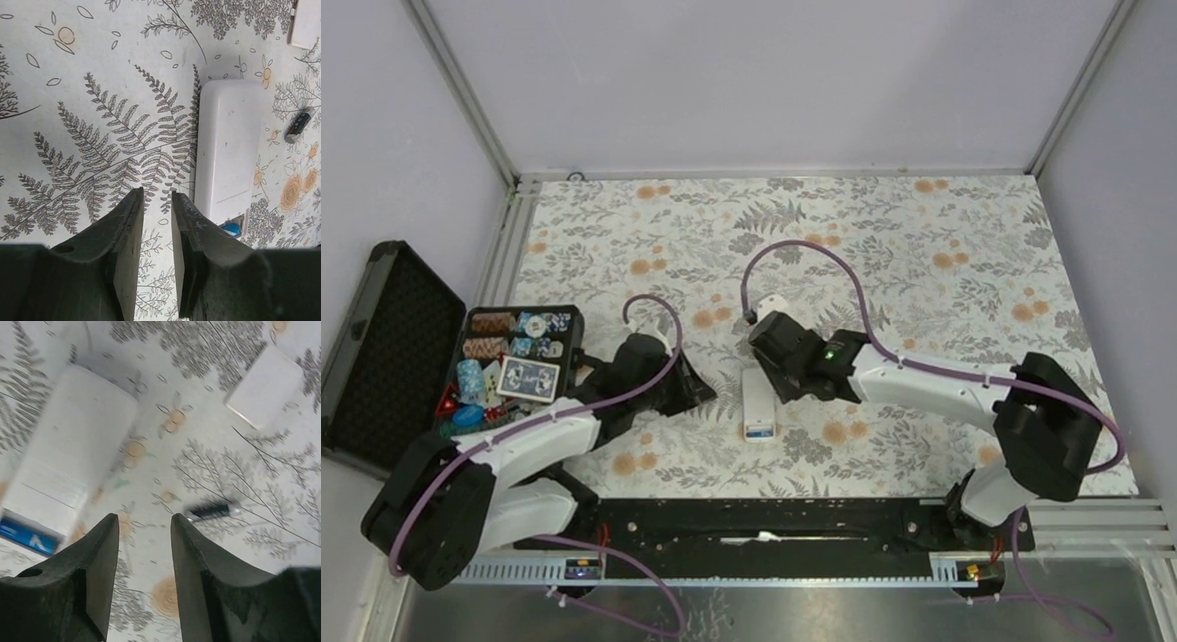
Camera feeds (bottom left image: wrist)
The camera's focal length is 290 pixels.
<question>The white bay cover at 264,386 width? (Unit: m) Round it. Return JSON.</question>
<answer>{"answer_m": 0.03}</answer>
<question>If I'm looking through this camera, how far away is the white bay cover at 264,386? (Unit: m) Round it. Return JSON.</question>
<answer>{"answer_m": 0.19}</answer>
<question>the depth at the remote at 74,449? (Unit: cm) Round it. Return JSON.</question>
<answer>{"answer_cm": 18}</answer>
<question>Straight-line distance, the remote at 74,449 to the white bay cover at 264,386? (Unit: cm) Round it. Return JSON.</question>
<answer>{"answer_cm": 13}</answer>
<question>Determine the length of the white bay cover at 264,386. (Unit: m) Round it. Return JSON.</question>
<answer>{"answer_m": 0.05}</answer>
